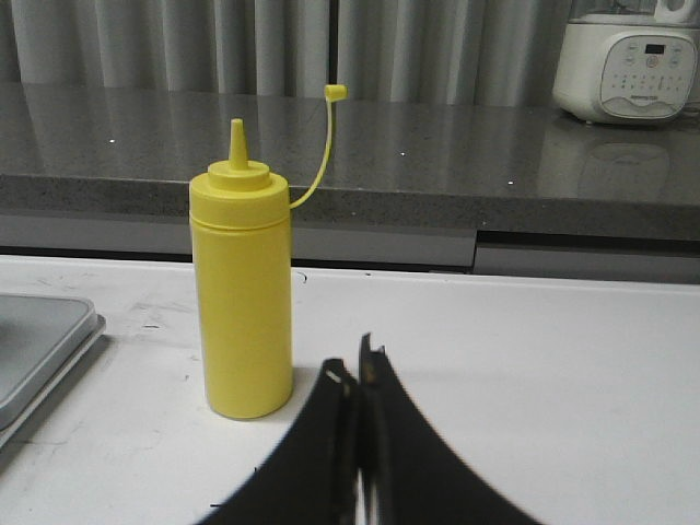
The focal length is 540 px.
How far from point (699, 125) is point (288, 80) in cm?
79.1

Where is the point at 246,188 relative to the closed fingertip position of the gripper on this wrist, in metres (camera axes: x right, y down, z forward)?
(-0.063, -0.068, 0.205)

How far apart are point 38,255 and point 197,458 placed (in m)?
0.394

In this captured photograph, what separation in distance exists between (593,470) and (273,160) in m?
0.468

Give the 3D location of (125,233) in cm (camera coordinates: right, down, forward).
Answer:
(-24.5, -1.8, 59.9)

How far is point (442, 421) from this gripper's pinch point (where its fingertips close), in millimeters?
289

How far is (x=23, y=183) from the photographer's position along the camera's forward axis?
1.864 ft

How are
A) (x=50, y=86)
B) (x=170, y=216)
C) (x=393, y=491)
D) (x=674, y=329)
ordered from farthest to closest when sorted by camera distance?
1. (x=50, y=86)
2. (x=170, y=216)
3. (x=674, y=329)
4. (x=393, y=491)

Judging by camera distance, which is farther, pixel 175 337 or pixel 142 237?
pixel 142 237

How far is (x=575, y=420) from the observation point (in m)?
0.388

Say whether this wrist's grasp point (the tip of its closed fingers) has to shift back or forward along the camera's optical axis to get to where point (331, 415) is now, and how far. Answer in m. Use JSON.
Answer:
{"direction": "back", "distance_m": 0.029}

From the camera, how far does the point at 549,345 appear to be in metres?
0.476

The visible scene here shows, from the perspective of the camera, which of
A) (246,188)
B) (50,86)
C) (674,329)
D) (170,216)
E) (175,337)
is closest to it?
(246,188)

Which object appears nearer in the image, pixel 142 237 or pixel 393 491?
pixel 393 491

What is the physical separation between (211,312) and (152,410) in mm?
97

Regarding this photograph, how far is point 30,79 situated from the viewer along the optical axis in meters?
1.141

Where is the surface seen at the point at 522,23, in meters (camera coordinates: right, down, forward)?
(0.346, -0.446, 1.070)

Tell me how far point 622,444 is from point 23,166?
0.624 m

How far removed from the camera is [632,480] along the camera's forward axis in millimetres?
338

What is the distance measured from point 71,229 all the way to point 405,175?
1.231ft

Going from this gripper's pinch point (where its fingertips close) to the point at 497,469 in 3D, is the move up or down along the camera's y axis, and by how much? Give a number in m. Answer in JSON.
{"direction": "down", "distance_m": 0.107}

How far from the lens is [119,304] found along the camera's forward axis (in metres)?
0.517

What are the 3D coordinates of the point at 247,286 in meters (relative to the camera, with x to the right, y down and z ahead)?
(-0.061, 0.022, 0.334)

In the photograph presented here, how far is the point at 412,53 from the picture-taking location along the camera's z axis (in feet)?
3.600

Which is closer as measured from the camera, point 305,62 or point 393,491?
point 393,491

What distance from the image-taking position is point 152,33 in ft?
3.694

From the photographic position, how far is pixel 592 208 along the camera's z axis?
1.791ft
